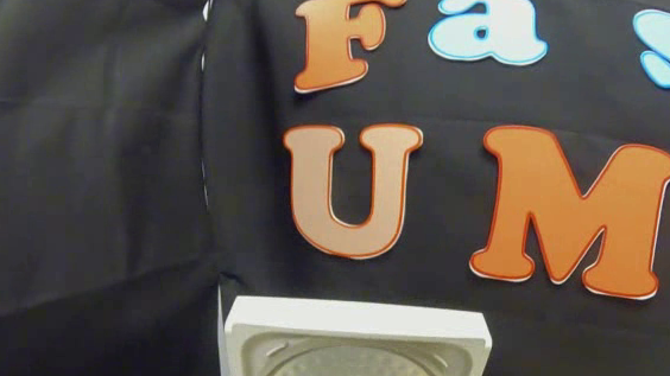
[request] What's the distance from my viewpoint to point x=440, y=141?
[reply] Depth: 28.5 inches.
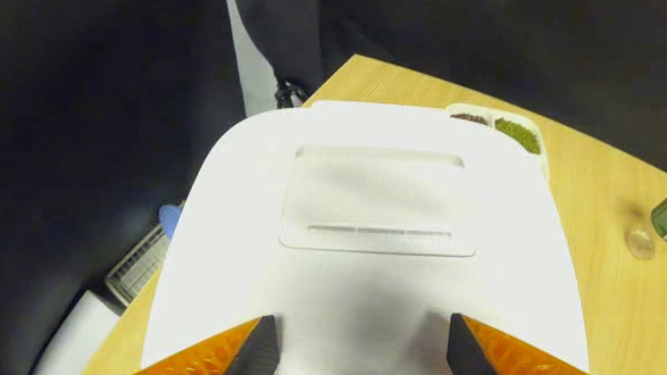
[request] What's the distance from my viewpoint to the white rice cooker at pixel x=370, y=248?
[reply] Depth: 7.7 inches.
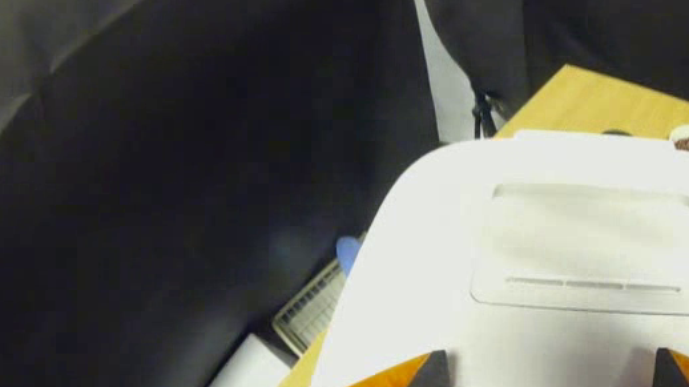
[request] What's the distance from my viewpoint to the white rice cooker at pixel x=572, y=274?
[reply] Depth: 6.9 inches.
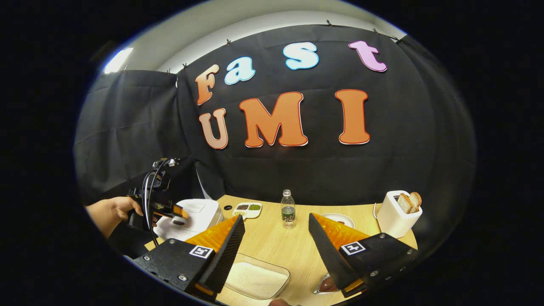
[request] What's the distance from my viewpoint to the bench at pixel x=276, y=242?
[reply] Depth: 18.7 inches.
